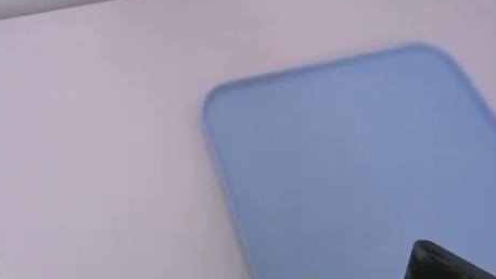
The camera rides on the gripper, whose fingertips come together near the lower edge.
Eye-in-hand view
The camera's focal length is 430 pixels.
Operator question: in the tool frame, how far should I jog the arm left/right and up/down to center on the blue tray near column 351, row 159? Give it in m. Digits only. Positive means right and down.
[0.133, 0.129]
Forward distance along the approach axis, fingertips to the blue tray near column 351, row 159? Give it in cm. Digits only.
25.1
